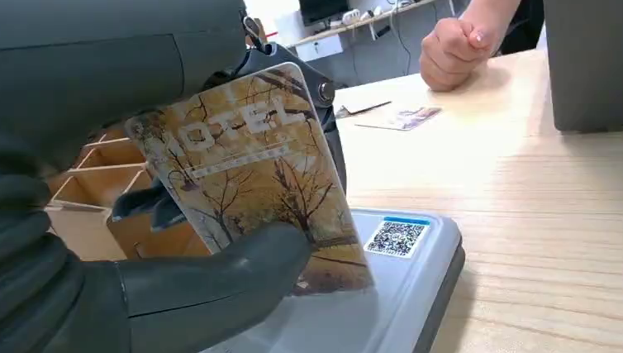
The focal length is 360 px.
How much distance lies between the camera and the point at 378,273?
0.521 feet

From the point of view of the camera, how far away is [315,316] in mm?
147

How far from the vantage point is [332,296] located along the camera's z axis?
153 millimetres

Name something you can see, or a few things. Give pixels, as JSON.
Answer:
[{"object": "grey sensor", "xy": [362, 323]}, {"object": "card", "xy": [259, 183]}]

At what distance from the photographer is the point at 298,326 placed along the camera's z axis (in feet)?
0.475

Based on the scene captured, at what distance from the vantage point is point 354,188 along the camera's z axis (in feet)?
1.026

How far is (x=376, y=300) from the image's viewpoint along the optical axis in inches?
5.71

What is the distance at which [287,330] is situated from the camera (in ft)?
0.478
